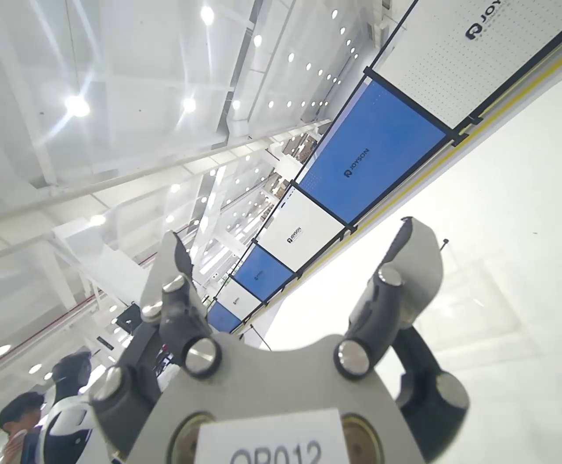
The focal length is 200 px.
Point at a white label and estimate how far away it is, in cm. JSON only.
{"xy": [272, 439], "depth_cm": 4.3}
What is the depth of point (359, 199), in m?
2.495
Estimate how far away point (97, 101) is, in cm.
321.7
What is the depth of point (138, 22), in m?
2.916
